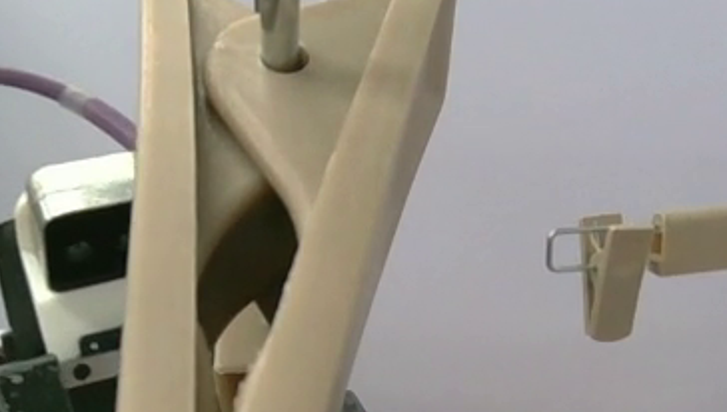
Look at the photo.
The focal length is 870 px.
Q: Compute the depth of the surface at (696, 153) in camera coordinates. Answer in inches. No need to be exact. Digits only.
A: 28
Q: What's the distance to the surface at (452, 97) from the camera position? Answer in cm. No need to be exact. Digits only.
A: 73
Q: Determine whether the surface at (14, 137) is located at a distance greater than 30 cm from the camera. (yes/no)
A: yes
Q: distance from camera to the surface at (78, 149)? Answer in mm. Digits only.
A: 783
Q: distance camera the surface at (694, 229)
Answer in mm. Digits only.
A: 423
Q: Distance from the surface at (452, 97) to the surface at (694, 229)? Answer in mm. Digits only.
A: 332
